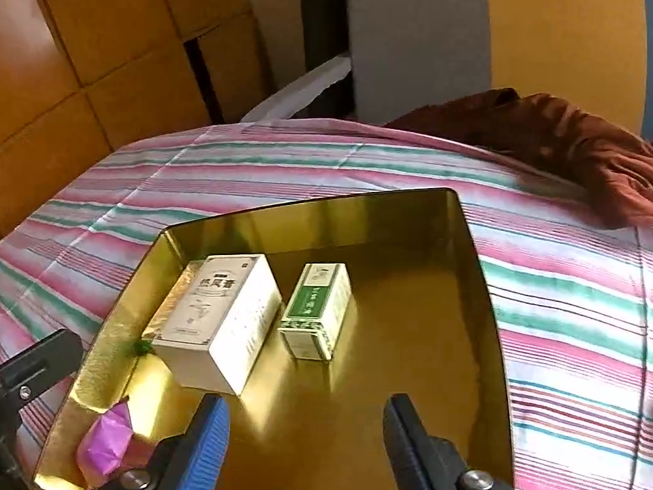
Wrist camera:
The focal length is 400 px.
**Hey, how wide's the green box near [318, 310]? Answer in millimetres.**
Looks like 42 millimetres.

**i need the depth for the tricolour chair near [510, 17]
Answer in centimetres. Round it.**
64 centimetres.

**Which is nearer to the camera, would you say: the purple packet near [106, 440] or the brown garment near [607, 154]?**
The purple packet.

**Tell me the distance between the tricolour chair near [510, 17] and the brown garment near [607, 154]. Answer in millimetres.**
My estimate is 614 millimetres.

